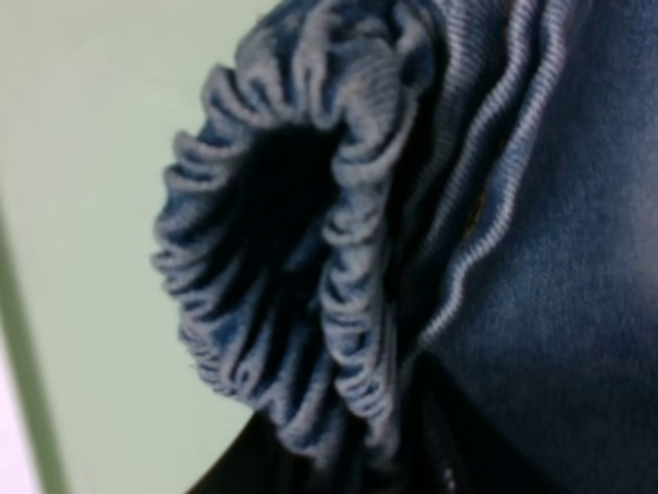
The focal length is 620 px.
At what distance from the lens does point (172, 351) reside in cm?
24.1

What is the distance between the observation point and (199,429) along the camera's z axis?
0.807 ft

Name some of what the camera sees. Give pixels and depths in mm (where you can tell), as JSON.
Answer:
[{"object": "gathered elastic waistband", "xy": [308, 267]}, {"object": "tray", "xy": [93, 185], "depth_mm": 236}]

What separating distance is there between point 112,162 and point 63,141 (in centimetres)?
2.1

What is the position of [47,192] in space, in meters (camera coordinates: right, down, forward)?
(-0.106, -0.019, 0.239)

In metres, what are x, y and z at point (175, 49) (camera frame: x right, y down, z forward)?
(-0.055, -0.069, 0.226)

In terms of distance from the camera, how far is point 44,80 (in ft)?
0.763

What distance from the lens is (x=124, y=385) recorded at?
25.0 cm

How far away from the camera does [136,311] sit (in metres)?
0.242

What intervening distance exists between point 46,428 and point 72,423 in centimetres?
1.1

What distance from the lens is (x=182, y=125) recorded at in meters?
0.226

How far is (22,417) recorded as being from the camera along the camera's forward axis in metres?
0.257

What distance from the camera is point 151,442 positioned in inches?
9.95

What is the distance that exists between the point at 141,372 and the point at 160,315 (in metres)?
0.026

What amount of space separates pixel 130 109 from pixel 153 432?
0.126 m
